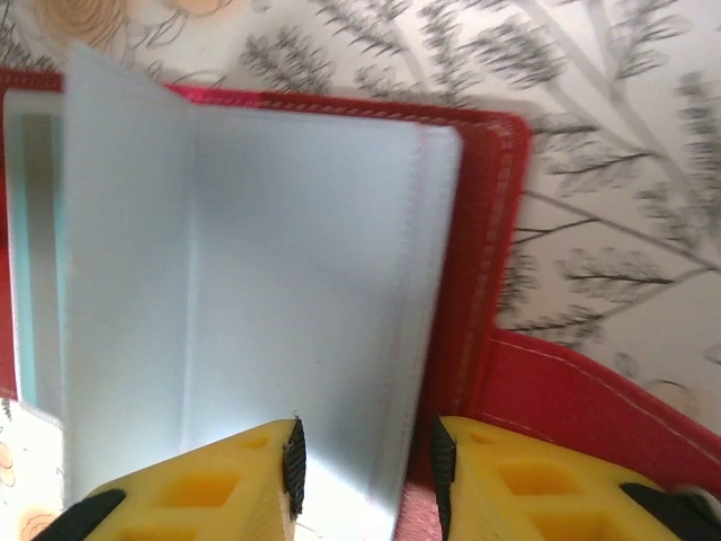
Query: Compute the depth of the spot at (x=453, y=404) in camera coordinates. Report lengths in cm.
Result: 9.5
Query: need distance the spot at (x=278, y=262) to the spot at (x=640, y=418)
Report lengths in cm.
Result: 8.1
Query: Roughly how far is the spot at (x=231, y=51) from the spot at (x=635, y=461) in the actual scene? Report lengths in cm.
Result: 12.4
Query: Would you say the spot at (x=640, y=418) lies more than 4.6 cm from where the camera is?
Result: yep
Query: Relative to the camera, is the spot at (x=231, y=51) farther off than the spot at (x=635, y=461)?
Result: yep
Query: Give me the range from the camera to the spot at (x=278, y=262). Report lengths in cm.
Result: 10.3
